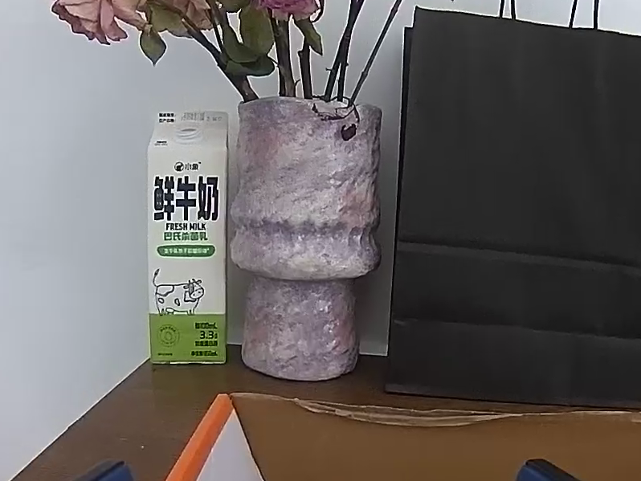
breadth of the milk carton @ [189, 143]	69 mm.
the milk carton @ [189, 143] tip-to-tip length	234 mm.
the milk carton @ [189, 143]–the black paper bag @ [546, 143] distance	309 mm.
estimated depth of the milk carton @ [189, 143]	513 mm.
